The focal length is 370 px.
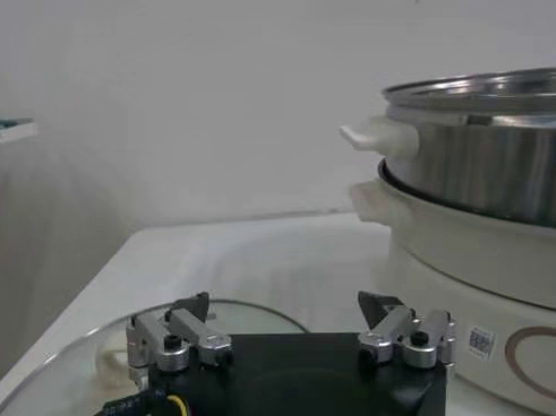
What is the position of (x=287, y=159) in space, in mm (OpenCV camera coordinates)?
(15, -83, 649)

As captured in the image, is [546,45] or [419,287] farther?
[546,45]

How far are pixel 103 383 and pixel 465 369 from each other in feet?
0.941

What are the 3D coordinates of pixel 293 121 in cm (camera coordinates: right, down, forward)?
(2.6, -14.4, 62.5)

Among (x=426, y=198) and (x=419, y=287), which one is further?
(x=419, y=287)

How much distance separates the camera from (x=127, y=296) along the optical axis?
0.461m

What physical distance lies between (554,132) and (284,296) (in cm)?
30.3

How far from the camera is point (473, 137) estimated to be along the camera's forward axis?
9.13 inches

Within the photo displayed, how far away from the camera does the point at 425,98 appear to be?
0.846 ft

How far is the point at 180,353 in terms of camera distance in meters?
0.149

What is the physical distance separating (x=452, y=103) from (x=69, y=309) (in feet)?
1.509

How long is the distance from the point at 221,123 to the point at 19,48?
346 millimetres

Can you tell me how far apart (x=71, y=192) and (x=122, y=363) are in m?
0.495

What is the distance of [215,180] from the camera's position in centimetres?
66.3

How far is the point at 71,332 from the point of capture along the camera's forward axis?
398 millimetres

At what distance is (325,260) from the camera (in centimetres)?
50.6

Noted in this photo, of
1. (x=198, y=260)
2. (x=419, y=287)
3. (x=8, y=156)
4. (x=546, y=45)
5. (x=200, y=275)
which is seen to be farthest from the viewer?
(x=8, y=156)

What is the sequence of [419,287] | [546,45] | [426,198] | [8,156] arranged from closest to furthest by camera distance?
[426,198]
[419,287]
[546,45]
[8,156]

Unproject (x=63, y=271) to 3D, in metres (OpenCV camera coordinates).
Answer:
(-0.434, 0.129, 0.732)

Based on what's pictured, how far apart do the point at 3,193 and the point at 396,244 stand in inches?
28.01

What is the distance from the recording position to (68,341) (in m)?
0.384

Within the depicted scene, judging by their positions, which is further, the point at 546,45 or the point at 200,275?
the point at 546,45

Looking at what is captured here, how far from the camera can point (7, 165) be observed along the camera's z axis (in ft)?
2.150
